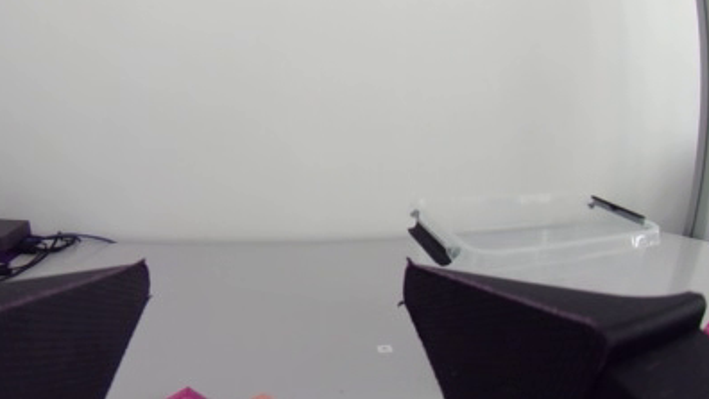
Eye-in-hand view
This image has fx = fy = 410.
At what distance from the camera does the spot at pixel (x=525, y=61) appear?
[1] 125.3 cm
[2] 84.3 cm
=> 2
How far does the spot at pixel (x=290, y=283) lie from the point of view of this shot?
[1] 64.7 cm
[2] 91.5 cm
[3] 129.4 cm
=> 1
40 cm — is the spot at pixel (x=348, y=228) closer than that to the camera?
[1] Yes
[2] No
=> 2
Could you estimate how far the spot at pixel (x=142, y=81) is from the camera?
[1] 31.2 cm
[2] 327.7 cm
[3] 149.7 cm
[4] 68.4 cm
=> 4
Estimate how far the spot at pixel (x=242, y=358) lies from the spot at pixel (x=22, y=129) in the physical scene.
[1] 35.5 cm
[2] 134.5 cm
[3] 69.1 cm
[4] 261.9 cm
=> 3
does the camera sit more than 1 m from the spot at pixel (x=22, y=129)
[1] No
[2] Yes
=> 1
